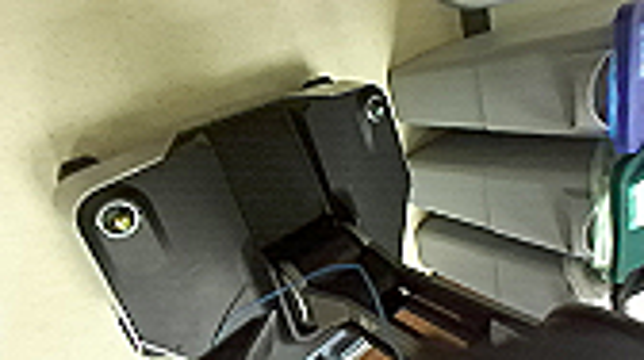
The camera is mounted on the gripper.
**closer one? the point at (224, 212) / the point at (97, 32)
Use a full sentence.**
Between the point at (224, 212) and the point at (97, 32), the one that comes first in depth is the point at (224, 212).

**At what distance from the camera does the point at (251, 55) appear? Use a full sentence.**
From the viewpoint of this photo, the point at (251, 55) is 899 mm away.

**Is it the point at (431, 78) or the point at (247, 86) that's farther from the camera? Use a full sentence.**
Out of the point at (431, 78) and the point at (247, 86), the one further from the camera is the point at (431, 78).

**What's the depth to the point at (396, 300)? Use a full sentence.**
The depth at the point at (396, 300) is 457 mm.

**How far off is the point at (82, 201) from whoever took this picture? Use a full sentence.**
From where the picture was taken, the point at (82, 201) is about 496 mm away.

